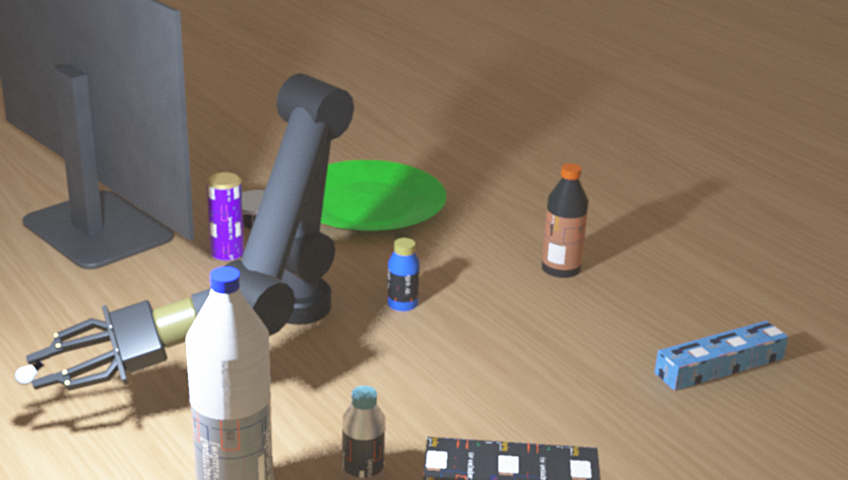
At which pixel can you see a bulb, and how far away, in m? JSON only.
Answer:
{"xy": [28, 373], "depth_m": 1.468}

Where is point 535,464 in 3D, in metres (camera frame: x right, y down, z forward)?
(0.128, 0.258, 1.406)

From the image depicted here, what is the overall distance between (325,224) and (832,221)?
2.869 feet

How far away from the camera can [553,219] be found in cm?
187.3

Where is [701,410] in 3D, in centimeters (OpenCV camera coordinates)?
(36.8, 22.6, 162.2)

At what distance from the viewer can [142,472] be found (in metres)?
1.47

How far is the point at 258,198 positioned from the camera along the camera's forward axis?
80.15 inches

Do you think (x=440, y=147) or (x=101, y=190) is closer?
(x=101, y=190)

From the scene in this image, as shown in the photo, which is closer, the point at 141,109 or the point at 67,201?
the point at 141,109

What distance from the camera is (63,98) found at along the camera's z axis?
1.86 m

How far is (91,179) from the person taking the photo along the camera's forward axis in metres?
1.91

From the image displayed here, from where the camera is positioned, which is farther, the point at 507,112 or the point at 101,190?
the point at 507,112

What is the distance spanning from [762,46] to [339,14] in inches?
40.01

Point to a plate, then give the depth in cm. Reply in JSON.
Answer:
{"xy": [379, 195], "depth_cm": 213.0}

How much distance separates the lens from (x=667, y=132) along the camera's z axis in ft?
7.96

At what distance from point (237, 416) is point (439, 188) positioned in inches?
35.03

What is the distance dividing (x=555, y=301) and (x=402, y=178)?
0.45 m

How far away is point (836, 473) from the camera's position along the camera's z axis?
4.978ft

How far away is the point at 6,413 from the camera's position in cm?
156.2
